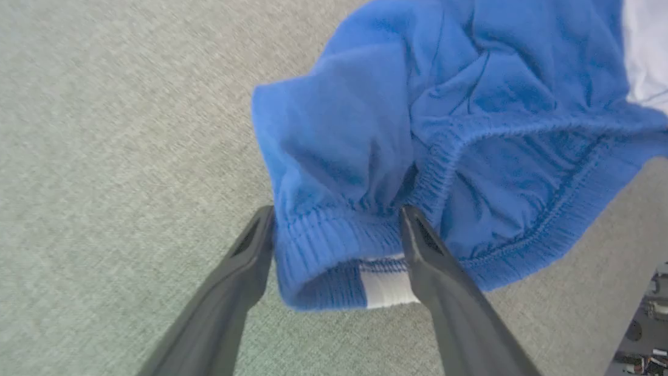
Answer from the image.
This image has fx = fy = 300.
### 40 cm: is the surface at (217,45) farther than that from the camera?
no

